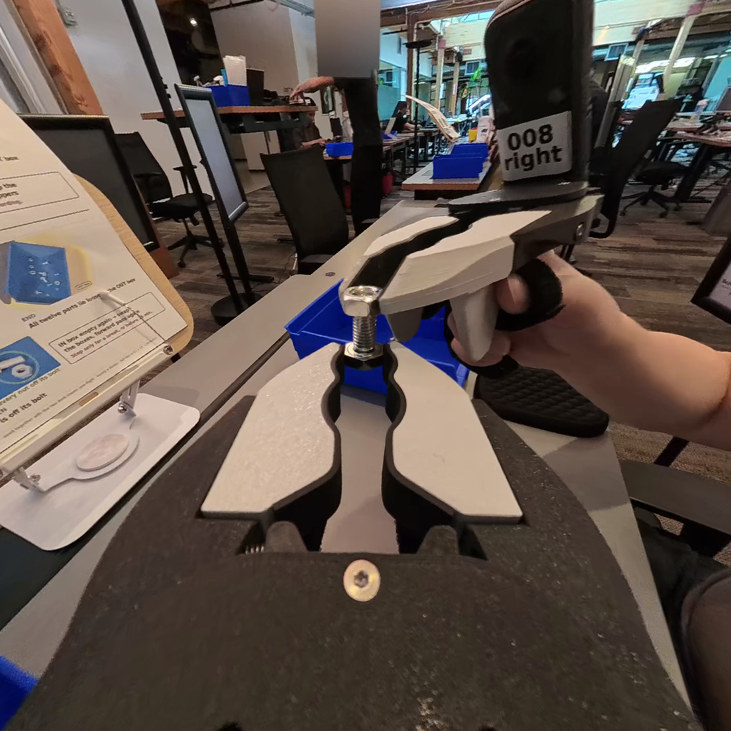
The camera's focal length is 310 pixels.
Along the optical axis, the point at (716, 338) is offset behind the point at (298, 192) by 35 cm.
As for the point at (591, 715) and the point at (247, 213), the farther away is the point at (247, 213).
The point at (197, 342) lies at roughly 199 cm from the camera.
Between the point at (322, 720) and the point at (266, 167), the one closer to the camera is the point at (322, 720).
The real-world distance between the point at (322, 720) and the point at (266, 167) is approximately 154 cm.
